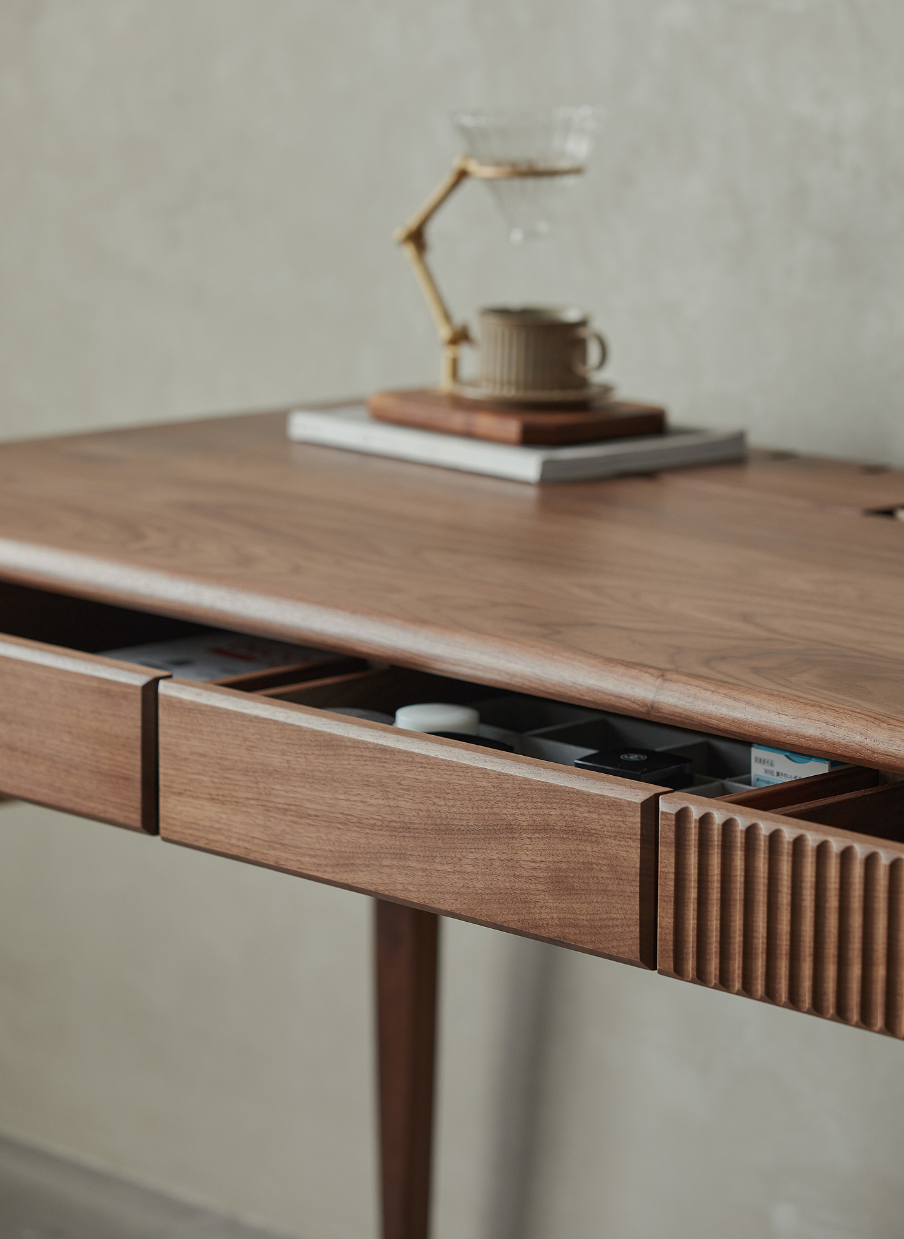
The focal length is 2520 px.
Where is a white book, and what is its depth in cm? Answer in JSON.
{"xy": [509, 456], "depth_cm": 184.6}
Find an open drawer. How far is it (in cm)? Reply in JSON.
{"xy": [412, 805], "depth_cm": 135.7}
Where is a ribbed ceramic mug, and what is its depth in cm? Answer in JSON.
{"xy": [536, 351], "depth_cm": 194.2}
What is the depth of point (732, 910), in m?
1.28
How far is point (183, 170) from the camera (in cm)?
254.3
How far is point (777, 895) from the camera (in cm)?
126.7
